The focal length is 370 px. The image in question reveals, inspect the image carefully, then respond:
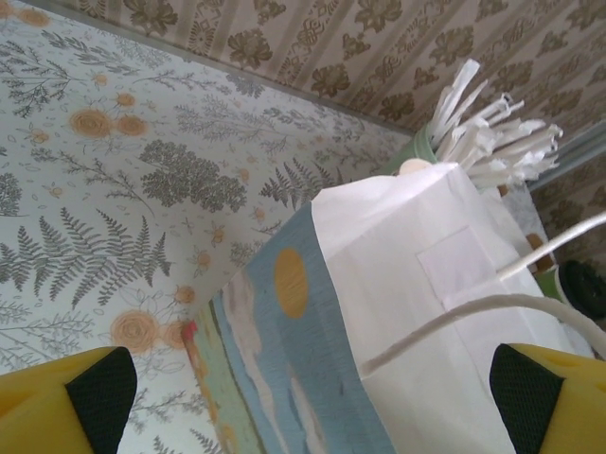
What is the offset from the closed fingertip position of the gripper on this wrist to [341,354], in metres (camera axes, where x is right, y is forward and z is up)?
(0.011, 0.042, -0.013)

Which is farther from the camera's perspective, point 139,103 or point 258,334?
point 139,103

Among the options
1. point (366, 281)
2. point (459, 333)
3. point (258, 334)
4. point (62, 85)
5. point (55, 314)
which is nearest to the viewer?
point (258, 334)

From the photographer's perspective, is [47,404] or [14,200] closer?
[47,404]

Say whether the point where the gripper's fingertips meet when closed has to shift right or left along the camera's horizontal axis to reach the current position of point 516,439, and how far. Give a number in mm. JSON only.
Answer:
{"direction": "right", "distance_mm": 47}

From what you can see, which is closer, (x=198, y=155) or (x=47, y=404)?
(x=47, y=404)

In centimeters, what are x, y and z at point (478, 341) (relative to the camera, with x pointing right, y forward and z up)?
(10.2, 21.7, -6.8)

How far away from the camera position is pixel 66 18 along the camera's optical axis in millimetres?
457

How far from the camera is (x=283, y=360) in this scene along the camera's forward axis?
0.180m

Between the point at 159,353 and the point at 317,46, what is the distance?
476 mm

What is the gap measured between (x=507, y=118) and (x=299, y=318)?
2.404 ft

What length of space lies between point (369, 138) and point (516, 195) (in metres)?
0.378

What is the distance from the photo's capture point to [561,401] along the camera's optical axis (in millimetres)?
70

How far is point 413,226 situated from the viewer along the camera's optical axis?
240 mm

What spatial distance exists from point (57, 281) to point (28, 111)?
0.193 meters

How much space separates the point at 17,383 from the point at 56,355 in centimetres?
28.7

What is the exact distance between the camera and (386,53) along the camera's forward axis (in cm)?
57.6

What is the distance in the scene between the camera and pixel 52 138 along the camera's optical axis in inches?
15.07

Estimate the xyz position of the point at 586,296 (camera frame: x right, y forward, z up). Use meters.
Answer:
(0.384, 0.500, -0.094)

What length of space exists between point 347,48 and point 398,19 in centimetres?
8.3

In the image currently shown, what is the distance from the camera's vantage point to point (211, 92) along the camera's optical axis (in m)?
0.513

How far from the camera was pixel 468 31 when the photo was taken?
549 mm

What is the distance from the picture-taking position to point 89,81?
432mm

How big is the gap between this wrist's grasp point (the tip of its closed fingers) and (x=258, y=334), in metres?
0.115

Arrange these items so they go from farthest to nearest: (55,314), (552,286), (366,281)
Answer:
(552,286), (55,314), (366,281)

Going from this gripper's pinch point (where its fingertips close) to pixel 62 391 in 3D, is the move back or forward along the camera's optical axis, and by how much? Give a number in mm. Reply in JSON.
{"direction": "back", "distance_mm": 24}

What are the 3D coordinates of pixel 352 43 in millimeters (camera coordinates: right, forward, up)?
(70, 557, 280)
